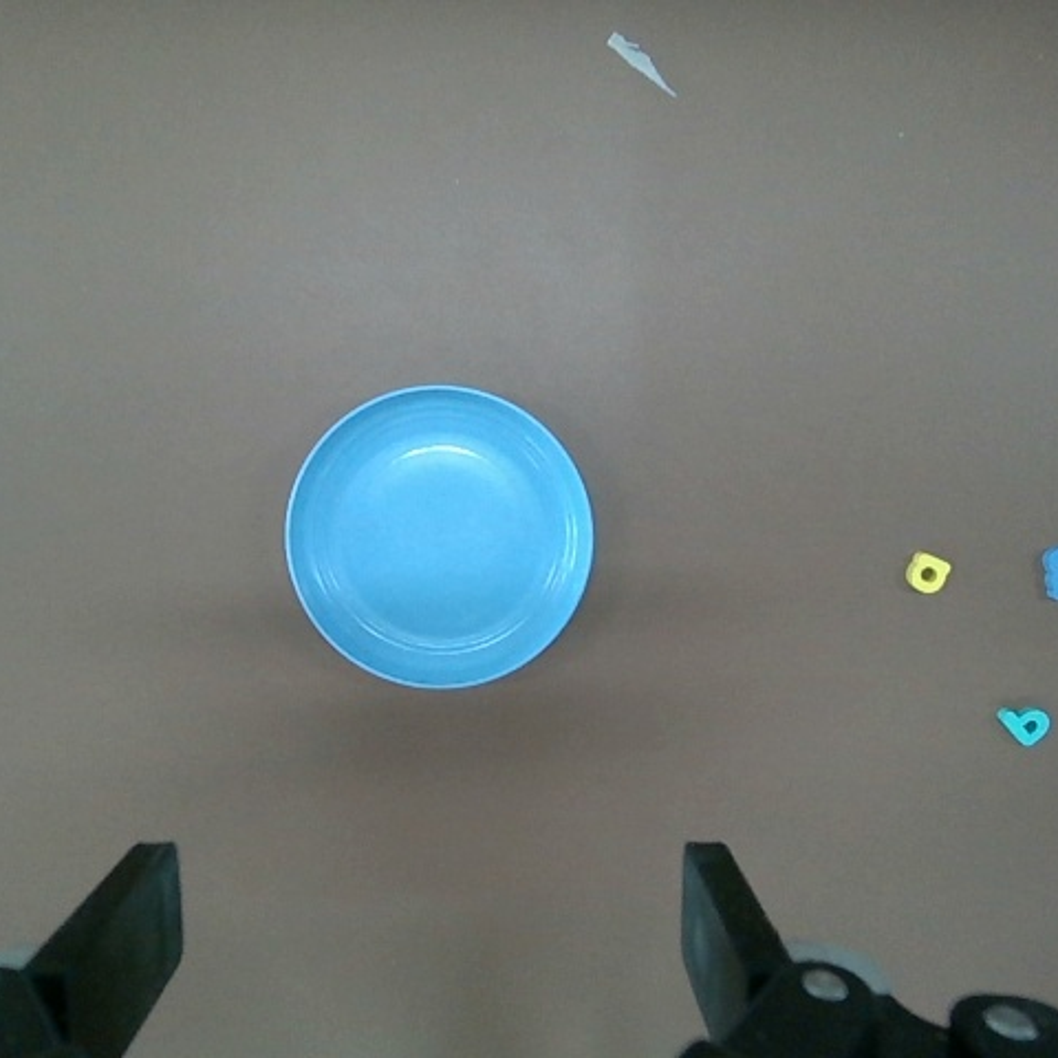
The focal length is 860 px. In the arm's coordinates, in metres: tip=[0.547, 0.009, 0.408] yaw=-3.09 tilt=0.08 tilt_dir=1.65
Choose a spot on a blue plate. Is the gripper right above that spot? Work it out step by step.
Blue plate: pixel (439, 523)
Spot straight below the gripper: (470, 526)
Error right in the image ≈ -0.020 m
Error up in the image ≈ 0.002 m
Image right, in the arm's axes = (cos(yaw), sin(yaw)) = (cos(-3.09), sin(-3.09)) = (-0.999, -0.052)
Image up, in the arm's axes = (-sin(yaw), cos(yaw)) = (0.052, -0.999)
Move = error right · image right + error up · image up = -0.020 · (-0.999, -0.052) + 0.002 · (0.052, -0.999) = (0.020, -0.001) m
New position = tip + move = (0.547, 0.009) + (0.020, -0.001) = (0.567, 0.008) m
Length of the move = √(0.020² + (-0.001)²) = 0.02002 m
Lined up (within 0.02 m)? 0.02002 ≥ 0.02, so no
